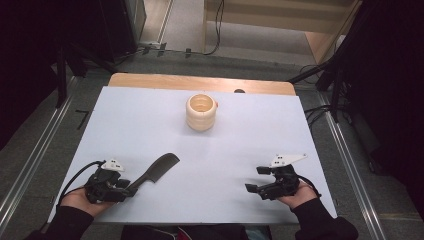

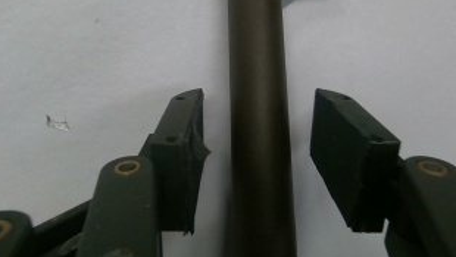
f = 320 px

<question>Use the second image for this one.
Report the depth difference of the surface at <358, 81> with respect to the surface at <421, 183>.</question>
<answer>~6.0cm</answer>
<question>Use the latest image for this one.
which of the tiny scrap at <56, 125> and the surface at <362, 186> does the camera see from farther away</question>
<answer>the tiny scrap at <56, 125></answer>
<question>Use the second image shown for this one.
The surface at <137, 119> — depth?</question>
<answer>~10.8cm</answer>
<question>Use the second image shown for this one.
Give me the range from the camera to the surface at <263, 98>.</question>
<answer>~9.2cm</answer>
